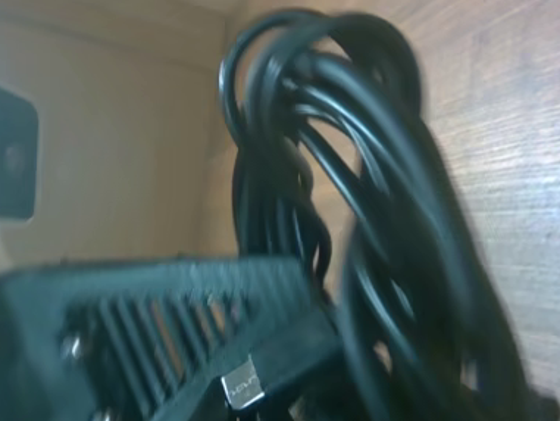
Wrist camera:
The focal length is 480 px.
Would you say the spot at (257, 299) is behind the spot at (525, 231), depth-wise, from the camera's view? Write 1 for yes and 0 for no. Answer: 0
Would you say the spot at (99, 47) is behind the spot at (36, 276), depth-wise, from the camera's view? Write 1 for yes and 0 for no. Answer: 1
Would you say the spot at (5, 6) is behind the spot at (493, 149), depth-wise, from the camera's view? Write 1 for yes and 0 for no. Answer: 1
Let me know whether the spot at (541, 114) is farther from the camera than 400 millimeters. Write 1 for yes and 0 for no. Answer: 0
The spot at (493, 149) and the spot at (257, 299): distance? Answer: 227 millimeters
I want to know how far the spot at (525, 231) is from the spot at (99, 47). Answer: 767 millimeters
